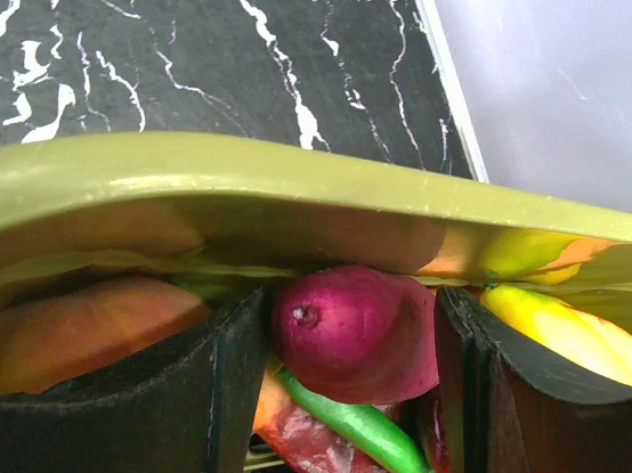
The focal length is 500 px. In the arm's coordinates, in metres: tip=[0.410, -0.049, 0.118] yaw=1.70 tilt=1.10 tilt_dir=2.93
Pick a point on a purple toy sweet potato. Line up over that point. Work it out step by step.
Purple toy sweet potato: pixel (356, 303)
Going straight down, the gripper lands at: (351, 296)
Error right in the picture ≈ -0.006 m
Error up in the picture ≈ -0.002 m
Picture right, in the arm's axes = (cos(yaw), sin(yaw)) = (cos(1.70), sin(1.70)) = (-0.129, 0.992)
Picture up, in the arm's axes = (-sin(yaw), cos(yaw)) = (-0.992, -0.129)
Move = error right × picture right + error up × picture up = -0.006 × (-0.129, 0.992) + (-0.002) × (-0.992, -0.129) = (0.003, -0.006) m
Target = tip + move = (0.410, -0.049) + (0.003, -0.006) = (0.413, -0.055) m
Distance to move = √(0.003² + (-0.006)²) = 0.007 m
Lined up before the move (within 0.02 m)? 0.007 < 0.02, so yes
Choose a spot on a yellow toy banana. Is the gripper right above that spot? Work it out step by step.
Yellow toy banana: pixel (568, 331)
Going straight down, the gripper lands at: (351, 296)
Error right in the picture ≈ 0.115 m
Error up in the picture ≈ -0.016 m
Picture right, in the arm's axes = (cos(yaw), sin(yaw)) = (cos(1.70), sin(1.70)) = (-0.129, 0.992)
Picture up, in the arm's axes = (-sin(yaw), cos(yaw)) = (-0.992, -0.129)
Move = error right × picture right + error up × picture up = 0.115 × (-0.129, 0.992) + (-0.016) × (-0.992, -0.129) = (0.001, 0.116) m
Target = tip + move = (0.410, -0.049) + (0.001, 0.116) = (0.411, 0.067) m
Distance to move = √(0.001² + 0.116²) = 0.116 m
Lined up (within 0.02 m)? 0.116 ≥ 0.02, so no
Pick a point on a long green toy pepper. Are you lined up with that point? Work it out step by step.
Long green toy pepper: pixel (350, 424)
Going straight down, the gripper lands at: (351, 296)
Error right in the picture ≈ 0.026 m
Error up in the picture ≈ -0.050 m
Picture right, in the arm's axes = (cos(yaw), sin(yaw)) = (cos(1.70), sin(1.70)) = (-0.129, 0.992)
Picture up, in the arm's axes = (-sin(yaw), cos(yaw)) = (-0.992, -0.129)
Move = error right × picture right + error up × picture up = 0.026 × (-0.129, 0.992) + (-0.050) × (-0.992, -0.129) = (0.046, 0.032) m
Target = tip + move = (0.410, -0.049) + (0.046, 0.032) = (0.456, -0.017) m
Distance to move = √(0.046² + 0.032²) = 0.056 m
Lined up (within 0.02 m)? 0.056 ≥ 0.02, so no
